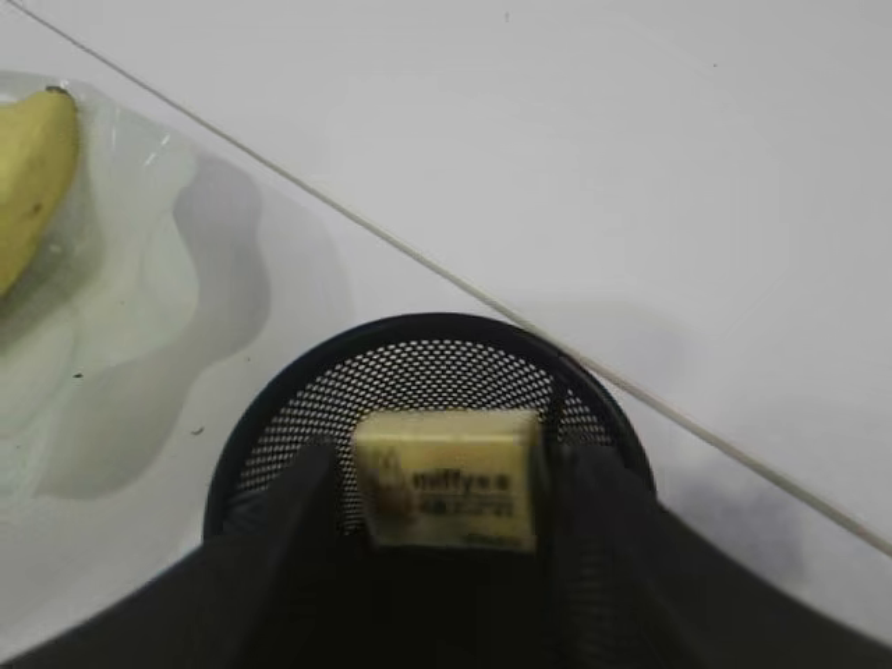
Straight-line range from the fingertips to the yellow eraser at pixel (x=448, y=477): 1 centimetre.
